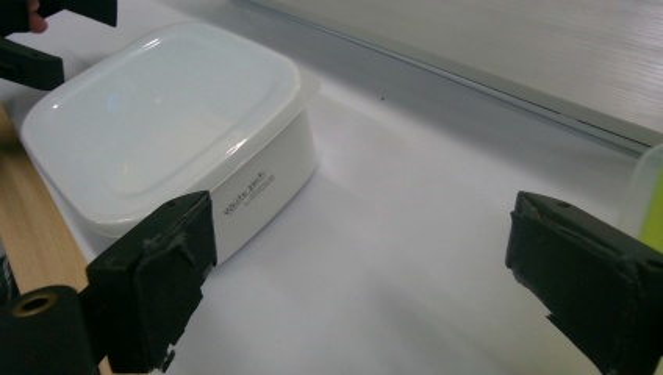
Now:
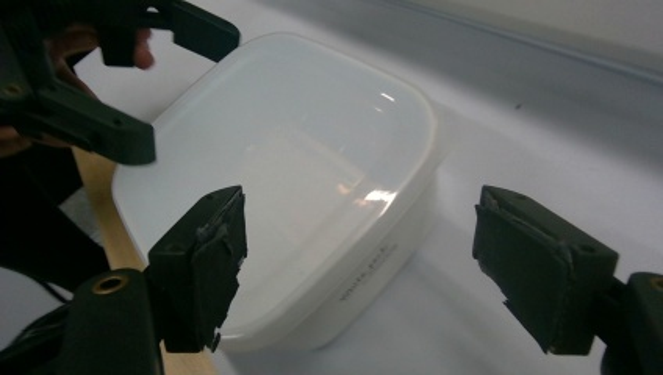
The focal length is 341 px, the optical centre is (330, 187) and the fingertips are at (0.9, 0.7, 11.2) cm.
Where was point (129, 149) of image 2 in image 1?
[41, 74]
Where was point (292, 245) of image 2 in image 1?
[180, 161]
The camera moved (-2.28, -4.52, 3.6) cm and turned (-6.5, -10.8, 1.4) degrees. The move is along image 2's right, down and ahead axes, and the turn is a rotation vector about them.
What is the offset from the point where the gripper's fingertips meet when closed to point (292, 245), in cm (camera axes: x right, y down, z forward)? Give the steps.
Same point in image 1: (180, 161)
Lens distortion: small
Corrected for the turn = (180, 161) rotated by (6.5, 10.8, -1.4) degrees = (249, 127)
Shift in y = 127 - 245 = -118 px
Pixels from centre = 127 - 187 = -60 px
Depth = (focal length * move down - pixels from centre * move ahead) / shift = (341 * (-4.52) - (-60) * 3.6) / (-118) = (-1541.32 - (-216)) / (-118) = -1325.32 / (-118) = 11.2 cm
Right of the camera = (x - centre x) * depth / focal length = (292 - 330) * 11.2 / 341 = -1.2 cm
Down from the camera = (y - centre y) * depth / focal length = (245 - 187) * 11.2 / 341 = 1.9 cm
Offset = (right, down, depth) - fingertips = (-1.2, 1.9, 11.2) - (0.9, 0.7, 11.2) = (-2.1, 1.2, 0.0) cm
Between the fingers? maybe
